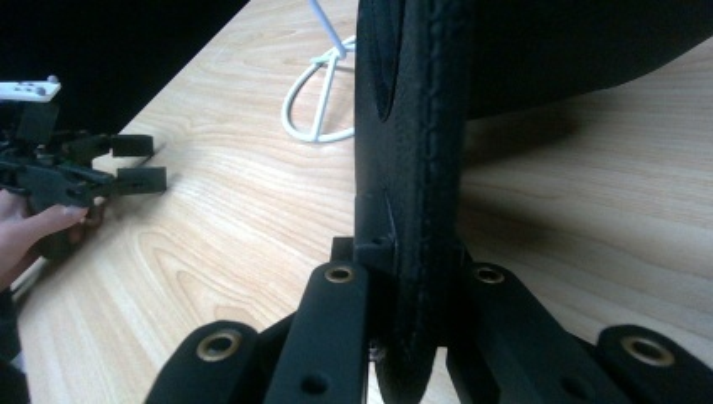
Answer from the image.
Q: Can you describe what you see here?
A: Black gripper fingers are holding a dark, stitched item over a light wood-grain table, with a white looped cord behind it and a person's hand holding another black gripper device on the left.
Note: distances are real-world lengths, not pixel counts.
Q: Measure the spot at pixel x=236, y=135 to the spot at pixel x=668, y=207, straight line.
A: around 317 mm
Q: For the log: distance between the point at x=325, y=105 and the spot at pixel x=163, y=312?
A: around 182 mm
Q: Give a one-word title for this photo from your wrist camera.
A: Gripping
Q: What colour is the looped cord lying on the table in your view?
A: The looped cord is white.
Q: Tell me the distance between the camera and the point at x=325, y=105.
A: around 270 mm
